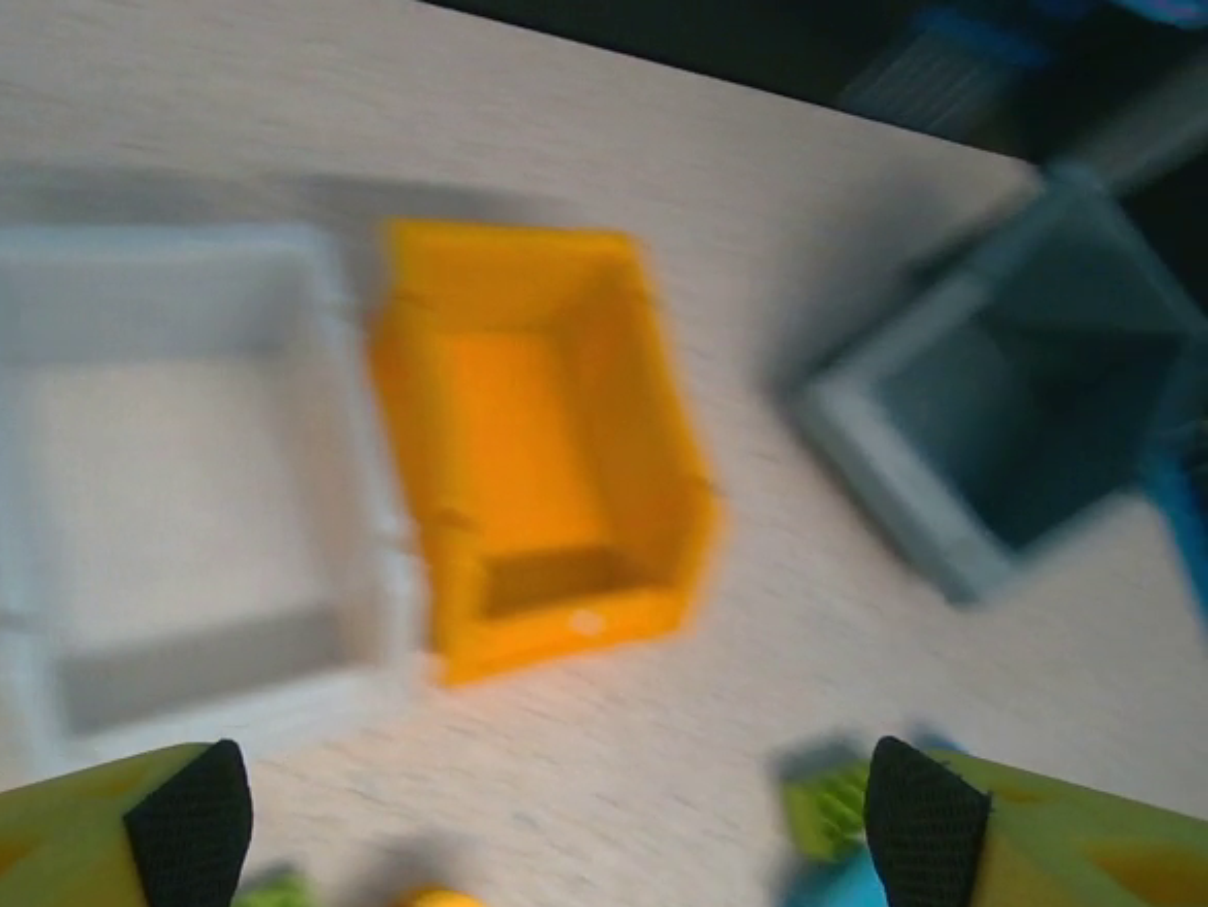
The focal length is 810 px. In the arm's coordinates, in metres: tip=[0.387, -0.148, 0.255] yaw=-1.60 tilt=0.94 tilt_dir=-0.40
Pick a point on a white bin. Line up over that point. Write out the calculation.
White bin: pixel (203, 565)
Spot straight below the gripper: (271, 799)
Gap right in the image ~ -0.036 m
Gap up in the image ~ 0.085 m
Image right, in the arm's axes = (cos(yaw), sin(yaw)) = (cos(-1.60), sin(-1.60)) = (-0.029, -1.000)
Image up, in the arm's axes = (-sin(yaw), cos(yaw)) = (1.000, -0.029)
Move = gap right * image right + gap up * image up = -0.036 * (-0.029, -1.000) + 0.085 * (1.000, -0.029) = (0.086, 0.034) m
New position = tip + move = (0.387, -0.148) + (0.086, 0.034) = (0.473, -0.114) m
Distance to move = sqrt(0.086**2 + 0.034**2) = 0.092 m
Already lined up (within 0.02 m)? 0.092 >= 0.02, so no
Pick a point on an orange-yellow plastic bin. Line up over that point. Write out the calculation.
Orange-yellow plastic bin: pixel (555, 475)
Spot straight below the gripper: (271, 799)
Gap right in the image ~ 0.115 m
Gap up in the image ~ 0.150 m
Image right, in the arm's axes = (cos(yaw), sin(yaw)) = (cos(-1.60), sin(-1.60)) = (-0.029, -1.000)
Image up, in the arm's axes = (-sin(yaw), cos(yaw)) = (1.000, -0.029)
Move = gap right * image right + gap up * image up = 0.115 * (-0.029, -1.000) + 0.150 * (1.000, -0.029) = (0.147, -0.119) m
New position = tip + move = (0.387, -0.148) + (0.147, -0.119) = (0.534, -0.267) m
Distance to move = sqrt(0.147**2 + (-0.119)**2) = 0.189 m
Already lined up (within 0.02 m)? 0.189 >= 0.02, so no
